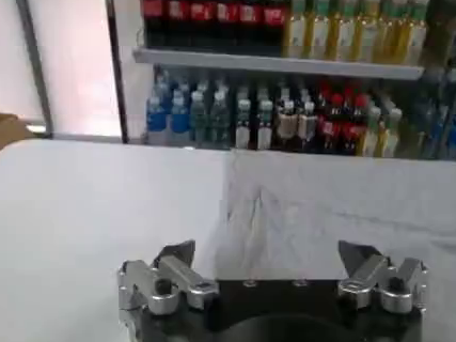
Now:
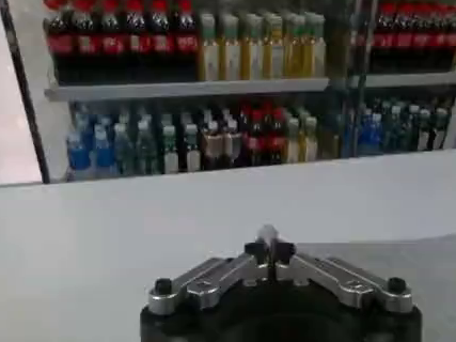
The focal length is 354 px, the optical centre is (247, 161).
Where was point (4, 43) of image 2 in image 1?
[103, 3]
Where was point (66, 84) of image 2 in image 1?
[153, 48]
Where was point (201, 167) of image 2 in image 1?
[271, 146]
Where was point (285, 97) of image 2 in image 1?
[370, 84]
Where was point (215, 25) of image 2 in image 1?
out of view
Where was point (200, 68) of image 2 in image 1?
[284, 44]
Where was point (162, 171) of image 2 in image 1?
[233, 144]
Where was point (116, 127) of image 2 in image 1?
[194, 95]
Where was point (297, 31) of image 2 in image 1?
[395, 12]
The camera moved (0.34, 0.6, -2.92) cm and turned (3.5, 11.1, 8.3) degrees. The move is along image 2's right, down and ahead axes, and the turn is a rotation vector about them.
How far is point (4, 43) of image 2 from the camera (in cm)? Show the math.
Same point in image 1: (103, 3)
Lens distortion: small
Without the rotation = (103, 3) rotated by (-3.5, -11.1, -8.3) degrees = (-3, 42)
Disparity in x = -3 - 4 = -7 px, too small to triangulate
Estimated depth ≈ 147.7 cm
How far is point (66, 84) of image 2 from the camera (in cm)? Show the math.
Same point in image 1: (153, 48)
Lens distortion: small
Without the rotation = (153, 48) rotated by (-3.5, -11.1, -8.3) degrees = (62, 84)
Disparity in x = 62 - 66 = -4 px, too small to triangulate
Estimated depth ≈ 102.8 cm
